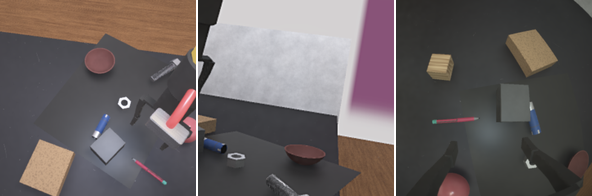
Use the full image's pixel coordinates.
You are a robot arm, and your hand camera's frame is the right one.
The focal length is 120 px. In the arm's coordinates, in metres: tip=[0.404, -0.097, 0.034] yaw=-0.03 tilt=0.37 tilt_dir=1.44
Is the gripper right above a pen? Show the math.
Pen: at (455, 120)
Spot straight below the gripper: (483, 135)
Offset right in the picture ≈ -0.056 m
Offset up in the picture ≈ 0.033 m
Picture right, in the arm's axes = (cos(yaw), sin(yaw)) = (cos(-0.03), sin(-0.03)) = (1.000, -0.030)
Picture up, in the arm's axes = (-sin(yaw), cos(yaw)) = (0.030, 1.000)
Move = offset right × picture right + offset up × picture up = -0.056 × (1.000, -0.030) + 0.033 × (0.030, 1.000) = (-0.055, 0.035) m
Target = tip + move = (0.404, -0.097) + (-0.055, 0.035) = (0.349, -0.062) m
Length of the move = √((-0.055)² + 0.035²) = 0.065 m
Lined up (within 0.02 m)? 0.065 ≥ 0.02, so no
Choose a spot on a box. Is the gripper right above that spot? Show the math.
Box: at (513, 103)
Spot straight below the gripper: (483, 135)
Offset right in the picture ≈ 0.051 m
Offset up in the picture ≈ 0.059 m
Picture right, in the arm's axes = (cos(yaw), sin(yaw)) = (cos(-0.03), sin(-0.03)) = (1.000, -0.030)
Picture up, in the arm's axes = (-sin(yaw), cos(yaw)) = (0.030, 1.000)
Move = offset right × picture right + offset up × picture up = 0.051 × (1.000, -0.030) + 0.059 × (0.030, 1.000) = (0.053, 0.057) m
Target = tip + move = (0.404, -0.097) + (0.053, 0.057) = (0.457, -0.040) m
Length of the move = √(0.053² + 0.057²) = 0.078 m
Lined up (within 0.02 m)? 0.078 ≥ 0.02, so no
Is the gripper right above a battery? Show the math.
Battery: at (534, 121)
Spot straight below the gripper: (483, 135)
Offset right in the picture ≈ 0.104 m
Offset up in the picture ≈ 0.022 m
Picture right, in the arm's axes = (cos(yaw), sin(yaw)) = (cos(-0.03), sin(-0.03)) = (1.000, -0.030)
Picture up, in the arm's axes = (-sin(yaw), cos(yaw)) = (0.030, 1.000)
Move = offset right × picture right + offset up × picture up = 0.104 × (1.000, -0.030) + 0.022 × (0.030, 1.000) = (0.105, 0.019) m
Target = tip + move = (0.404, -0.097) + (0.105, 0.019) = (0.509, -0.078) m
Length of the move = √(0.105² + 0.019²) = 0.107 m
Lined up (within 0.02 m)? 0.107 ≥ 0.02, so no
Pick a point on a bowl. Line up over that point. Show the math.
Bowl: at (579, 163)
Spot straight below the gripper: (483, 135)
Offset right in the picture ≈ 0.270 m
Offset up in the picture ≈ -0.122 m
Picture right, in the arm's axes = (cos(yaw), sin(yaw)) = (cos(-0.03), sin(-0.03)) = (1.000, -0.030)
Picture up, in the arm's axes = (-sin(yaw), cos(yaw)) = (0.030, 1.000)
Move = offset right × picture right + offset up × picture up = 0.270 × (1.000, -0.030) + (-0.122) × (0.030, 1.000) = (0.266, -0.130) m
Target = tip + move = (0.404, -0.097) + (0.266, -0.130) = (0.670, -0.227) m
Length of the move = √(0.266² + (-0.130)²) = 0.296 m
Lined up before moving (within 0.02 m)? 0.296 ≥ 0.02, so no
